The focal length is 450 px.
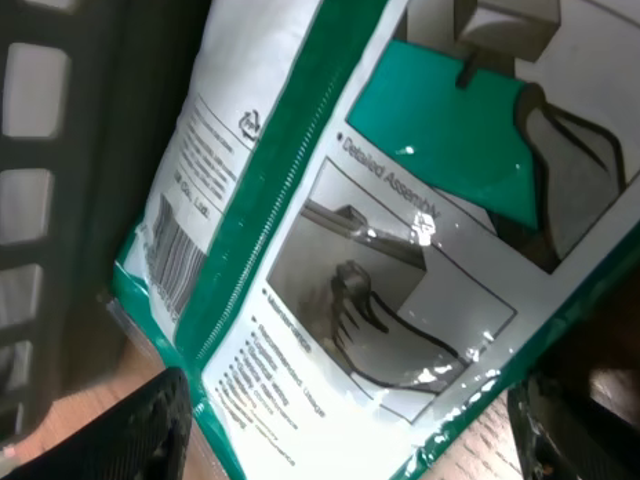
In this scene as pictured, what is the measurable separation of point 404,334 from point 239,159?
0.063m

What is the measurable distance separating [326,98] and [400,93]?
0.061ft

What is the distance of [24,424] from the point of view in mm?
195

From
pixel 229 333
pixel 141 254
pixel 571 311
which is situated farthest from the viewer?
pixel 141 254

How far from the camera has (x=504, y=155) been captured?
8.1 centimetres

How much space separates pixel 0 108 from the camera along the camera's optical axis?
0.112 meters

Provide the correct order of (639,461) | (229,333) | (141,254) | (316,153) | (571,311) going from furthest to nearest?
(141,254)
(229,333)
(316,153)
(571,311)
(639,461)

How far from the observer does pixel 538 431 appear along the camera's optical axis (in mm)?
78

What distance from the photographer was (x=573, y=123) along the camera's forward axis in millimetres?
75

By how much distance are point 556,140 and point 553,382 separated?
4.3cm

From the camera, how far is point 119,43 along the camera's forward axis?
125 millimetres

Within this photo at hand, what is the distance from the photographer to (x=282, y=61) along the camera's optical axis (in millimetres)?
107

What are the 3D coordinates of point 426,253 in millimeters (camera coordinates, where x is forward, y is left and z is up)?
(92, -22, -3)

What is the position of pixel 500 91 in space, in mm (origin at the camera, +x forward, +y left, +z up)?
(80, -33, 27)

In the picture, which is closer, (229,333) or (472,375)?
(472,375)

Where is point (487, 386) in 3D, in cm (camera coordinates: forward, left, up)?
(9.1, -3.5, -3.0)

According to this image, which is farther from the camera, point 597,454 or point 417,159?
point 417,159

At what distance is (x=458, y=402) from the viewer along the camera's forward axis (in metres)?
0.095

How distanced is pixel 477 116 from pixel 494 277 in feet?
0.102

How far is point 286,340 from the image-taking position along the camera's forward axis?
4.64 inches

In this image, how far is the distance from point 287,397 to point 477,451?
4.9cm

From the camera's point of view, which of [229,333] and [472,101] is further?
[229,333]
